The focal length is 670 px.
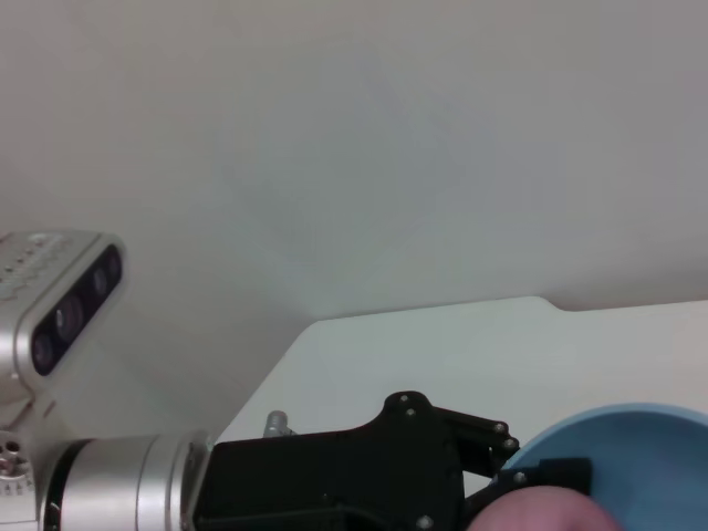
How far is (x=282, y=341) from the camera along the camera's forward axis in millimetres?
866

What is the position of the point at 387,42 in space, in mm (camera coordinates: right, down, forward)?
(18, -156, 467)

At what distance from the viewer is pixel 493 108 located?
466 millimetres

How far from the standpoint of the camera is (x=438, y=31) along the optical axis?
0.442m

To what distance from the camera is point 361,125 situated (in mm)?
537

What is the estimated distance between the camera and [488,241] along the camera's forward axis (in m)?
0.565

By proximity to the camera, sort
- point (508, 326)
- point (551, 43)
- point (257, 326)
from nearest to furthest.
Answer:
point (551, 43)
point (508, 326)
point (257, 326)

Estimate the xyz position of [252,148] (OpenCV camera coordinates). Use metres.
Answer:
(-0.100, -0.109, 0.618)

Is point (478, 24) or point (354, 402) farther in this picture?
point (354, 402)

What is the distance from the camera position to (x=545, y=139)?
466mm

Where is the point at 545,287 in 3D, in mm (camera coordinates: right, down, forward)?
(156, 17, 569)

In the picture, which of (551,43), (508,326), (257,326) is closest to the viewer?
(551,43)

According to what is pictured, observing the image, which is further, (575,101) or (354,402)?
(354,402)

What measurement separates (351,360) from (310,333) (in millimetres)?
107

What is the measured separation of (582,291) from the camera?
553mm

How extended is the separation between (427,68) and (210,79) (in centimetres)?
20.7

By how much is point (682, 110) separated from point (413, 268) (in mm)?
290

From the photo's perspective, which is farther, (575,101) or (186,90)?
(186,90)

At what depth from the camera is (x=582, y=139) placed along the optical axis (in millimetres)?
452

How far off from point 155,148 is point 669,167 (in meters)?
0.481

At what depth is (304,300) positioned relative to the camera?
76.9 cm

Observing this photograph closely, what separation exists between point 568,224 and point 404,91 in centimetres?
15.9

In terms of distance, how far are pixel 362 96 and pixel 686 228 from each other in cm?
25.0
